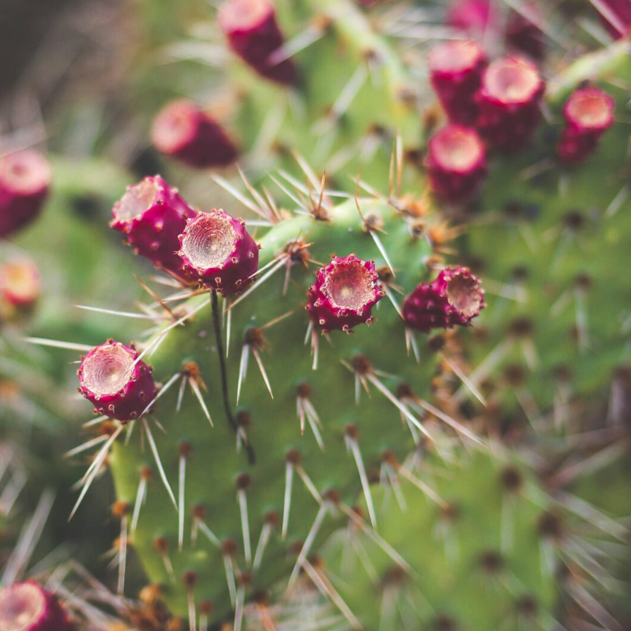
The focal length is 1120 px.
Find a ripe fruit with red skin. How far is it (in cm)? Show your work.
Pixel: (153, 220)
Edge pixels: (140, 182), (168, 271)
Size in pixels = sqrt((168 - 140)^2 + (271 - 182)^2) = 93 px
Actual size ≈ 3.1 cm
Depth = focal length * actual size / size in pixels = 1120 * 3.1 / 93 = 37.3 cm
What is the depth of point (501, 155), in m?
0.480
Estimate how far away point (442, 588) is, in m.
0.501
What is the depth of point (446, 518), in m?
0.502
